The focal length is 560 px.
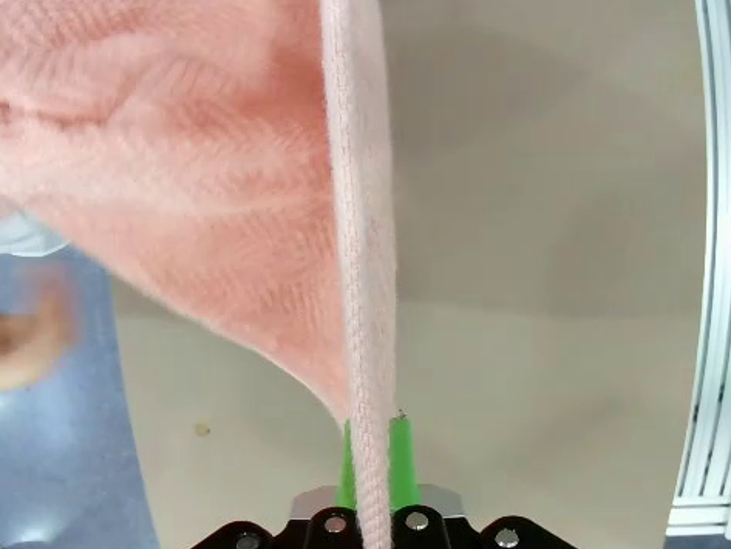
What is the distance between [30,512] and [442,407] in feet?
7.556

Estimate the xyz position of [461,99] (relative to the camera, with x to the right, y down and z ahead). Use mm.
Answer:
(80, -148, 453)

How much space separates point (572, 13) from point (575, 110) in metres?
0.086

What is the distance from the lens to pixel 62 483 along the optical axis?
6.127 ft

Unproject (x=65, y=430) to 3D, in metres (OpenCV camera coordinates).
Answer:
(-1.110, 0.560, 1.808)

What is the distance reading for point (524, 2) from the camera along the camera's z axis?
0.424 meters

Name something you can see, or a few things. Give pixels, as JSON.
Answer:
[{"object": "towel", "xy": [197, 155]}]

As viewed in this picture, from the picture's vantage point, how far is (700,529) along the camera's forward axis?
585 millimetres

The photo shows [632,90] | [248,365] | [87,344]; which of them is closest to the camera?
[632,90]

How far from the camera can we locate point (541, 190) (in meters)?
0.449

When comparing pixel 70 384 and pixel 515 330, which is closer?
pixel 515 330

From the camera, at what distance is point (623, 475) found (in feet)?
1.532

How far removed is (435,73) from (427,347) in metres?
0.240

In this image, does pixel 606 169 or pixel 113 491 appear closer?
pixel 606 169

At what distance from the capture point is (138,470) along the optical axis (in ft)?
5.708

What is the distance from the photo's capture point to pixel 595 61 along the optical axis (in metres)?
0.418

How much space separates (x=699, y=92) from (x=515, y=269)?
226mm

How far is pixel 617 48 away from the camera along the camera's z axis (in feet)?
1.350
